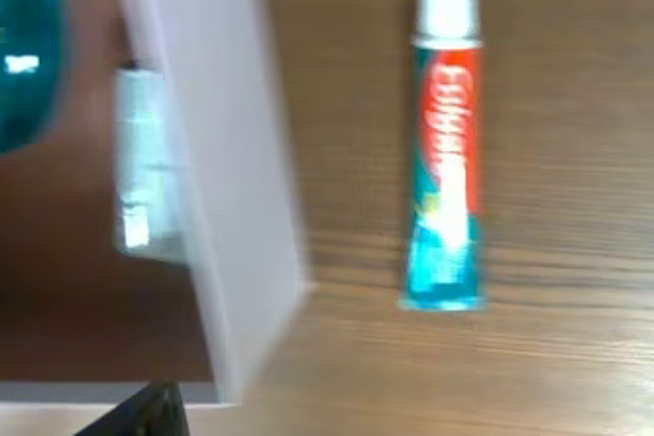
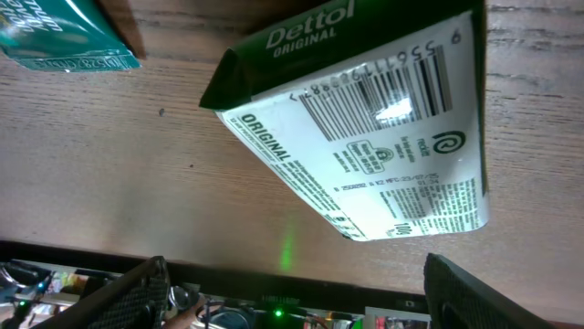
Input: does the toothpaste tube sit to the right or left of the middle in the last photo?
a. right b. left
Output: b.
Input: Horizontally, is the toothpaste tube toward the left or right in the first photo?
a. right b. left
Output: a.
